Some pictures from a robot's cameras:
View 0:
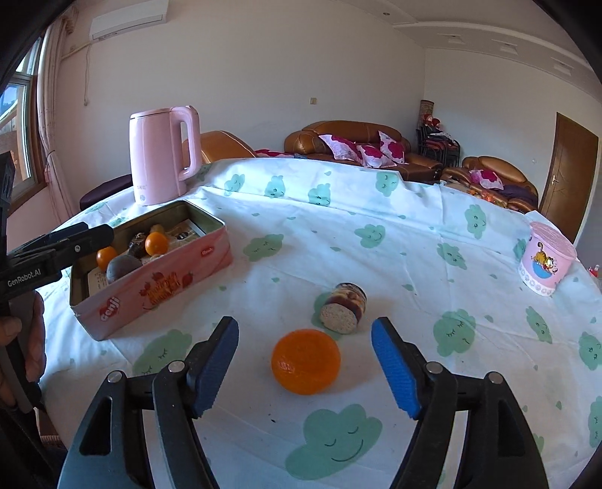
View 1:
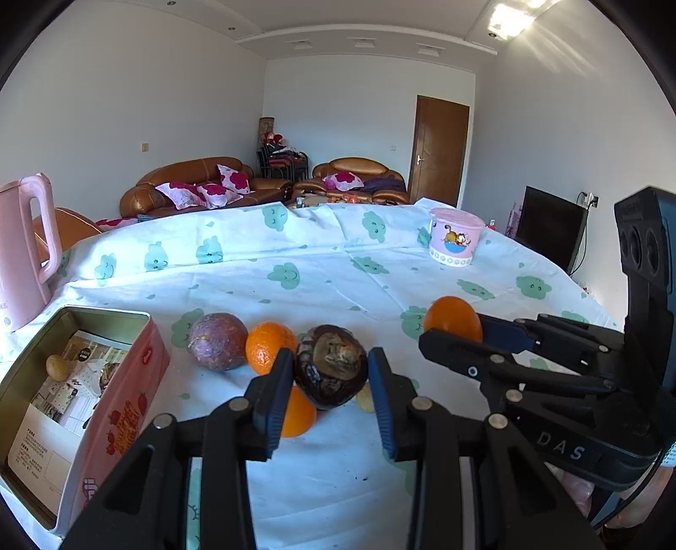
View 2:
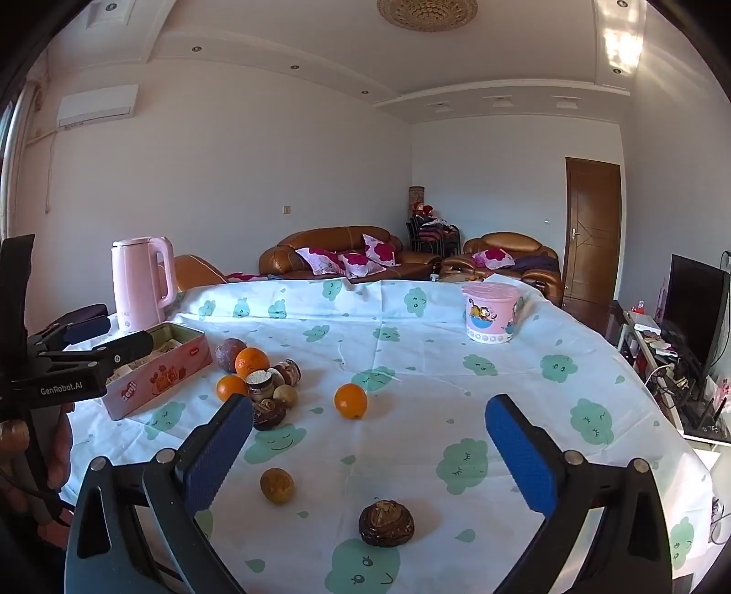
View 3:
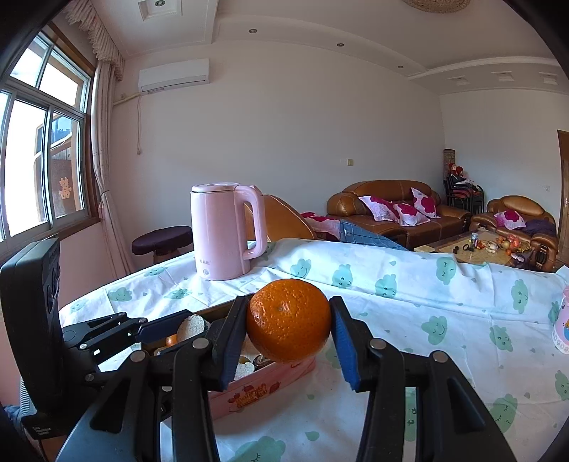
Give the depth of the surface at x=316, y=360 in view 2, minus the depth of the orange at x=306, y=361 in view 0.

267 millimetres

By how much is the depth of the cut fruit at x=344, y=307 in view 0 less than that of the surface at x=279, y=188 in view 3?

2254 millimetres

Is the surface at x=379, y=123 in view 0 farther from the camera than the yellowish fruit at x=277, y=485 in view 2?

yes

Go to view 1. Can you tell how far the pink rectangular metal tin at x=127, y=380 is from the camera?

130 millimetres

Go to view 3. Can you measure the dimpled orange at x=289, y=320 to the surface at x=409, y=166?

3747 millimetres

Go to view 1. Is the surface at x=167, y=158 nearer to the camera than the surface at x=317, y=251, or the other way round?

the surface at x=317, y=251

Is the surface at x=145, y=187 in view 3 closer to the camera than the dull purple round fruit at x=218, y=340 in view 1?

no

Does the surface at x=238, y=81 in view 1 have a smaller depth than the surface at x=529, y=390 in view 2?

no

